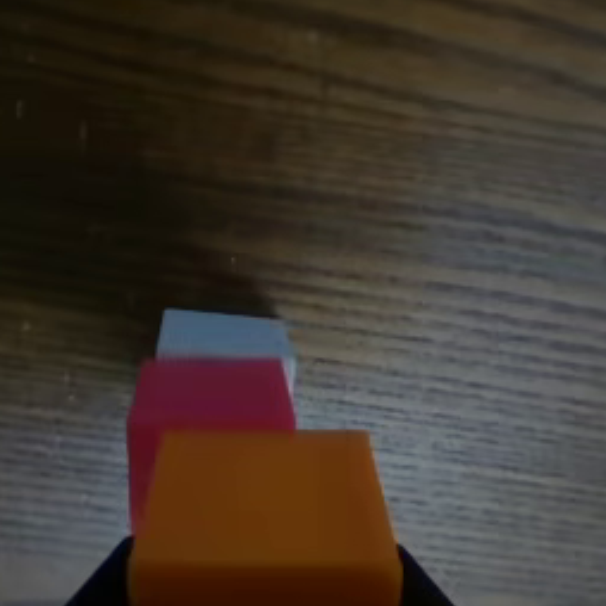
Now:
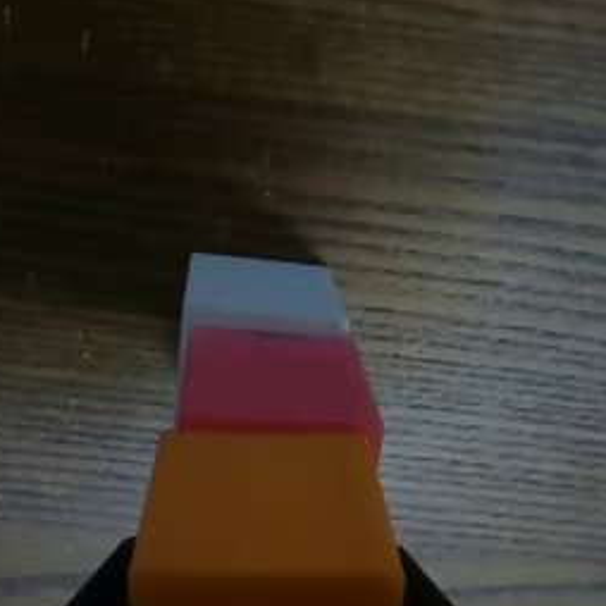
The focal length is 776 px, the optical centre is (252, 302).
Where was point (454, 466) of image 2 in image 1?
[394, 502]
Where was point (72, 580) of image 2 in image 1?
[55, 602]
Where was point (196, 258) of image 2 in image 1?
[169, 313]
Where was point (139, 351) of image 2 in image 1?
[117, 394]
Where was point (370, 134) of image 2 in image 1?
[319, 212]
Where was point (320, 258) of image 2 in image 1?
[276, 314]
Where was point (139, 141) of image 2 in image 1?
[125, 214]
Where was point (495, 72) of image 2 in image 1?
[421, 164]
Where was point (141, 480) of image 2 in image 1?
[115, 511]
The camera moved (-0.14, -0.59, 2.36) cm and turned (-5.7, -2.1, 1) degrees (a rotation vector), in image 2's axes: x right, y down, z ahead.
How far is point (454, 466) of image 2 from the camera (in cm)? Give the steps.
In image 1: (394, 502)
Lens distortion: small
With the camera's turn undone = (394, 502) rotated by (5.7, 2.1, -1) degrees = (423, 420)
Parallax in y = 420 - 466 = -46 px
Pixels from centre = 420 - 302 = 118 px
Depth = (focal length × move down - pixels from centre × move ahead) / parallax = (776 × (-0.59) - 118 × 2.36) / (-46) = (-457.84 - 278.48) / (-46) = -736.32 / (-46) = 16.0 cm
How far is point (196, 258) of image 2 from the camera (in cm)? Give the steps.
In image 1: (169, 313)
Lens distortion: small
With the camera's turn undone = (169, 313) rotated by (5.7, 2.1, -1) degrees = (197, 237)
Parallax in y = 237 - 258 = -21 px
Pixels from centre = 237 - 302 = -65 px
Depth = (focal length × move down - pixels from centre × move ahead) / parallax = (776 × (-0.59) - (-65) × 2.36) / (-21) = (-457.84 - (-153.4)) / (-21) = -304.44 / (-21) = 14.5 cm
